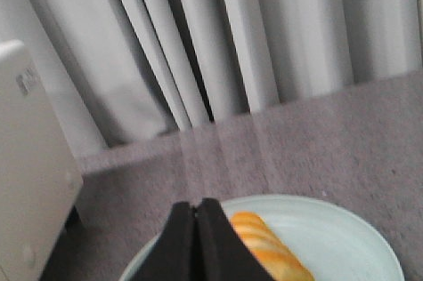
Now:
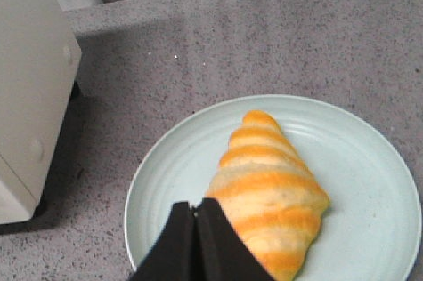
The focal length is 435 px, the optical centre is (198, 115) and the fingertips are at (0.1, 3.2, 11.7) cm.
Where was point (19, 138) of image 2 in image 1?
[12, 240]
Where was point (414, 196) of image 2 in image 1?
[399, 275]
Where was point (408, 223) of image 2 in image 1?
out of view
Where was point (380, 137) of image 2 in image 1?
[364, 224]
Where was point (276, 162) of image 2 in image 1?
[257, 243]
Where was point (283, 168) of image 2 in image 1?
[263, 247]
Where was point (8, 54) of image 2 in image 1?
[12, 166]
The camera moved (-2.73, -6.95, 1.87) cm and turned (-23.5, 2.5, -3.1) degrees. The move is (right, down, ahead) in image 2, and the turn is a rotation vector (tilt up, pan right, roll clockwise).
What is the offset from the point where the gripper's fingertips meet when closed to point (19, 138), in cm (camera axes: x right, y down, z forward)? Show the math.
In image 1: (12, 240)
Lens distortion: small
Without the rotation = (12, 240) rotated by (23.5, -2.5, 3.1) degrees = (-7, 48)
Parallax in y = 48 − 138 = -90 px
Pixels from centre = 48 − 115 = -67 px
Depth = (focal length × move down − pixels from centre × move ahead) / parallax = (435 × (-6.95) − (-67) × 1.87) / (-90) = (-3023.25 − (-125.29)) / (-90) = -2897.96 / (-90) = 32.2 cm
Right of the camera = (x − centre x) × depth / focal length = (19 − 198) × 32.2 / 435 = -13.3 cm
Down from the camera = (y − centre y) × depth / focal length = (138 − 115) × 32.2 / 435 = 1.7 cm
Offset = (right, down, depth) − fingertips = (-13.3, 1.7, 32.2) − (0.1, 3.2, 11.7) = (-13.4, -1.5, 20.5) cm
Between the fingers? no
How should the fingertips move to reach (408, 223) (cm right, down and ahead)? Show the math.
In image 1: out of view, so can't triangulate
Depth by eye ≈ 27.7 cm
Right of the camera ≈ 13.2 cm
Down from the camera ≈ 6.8 cm
Offset = (right, down, depth) − fingertips = (13.2, 6.8, 27.7) − (0.1, 3.2, 11.7) = (13.1, 3.6, 16.0) cm
Between the fingers? no
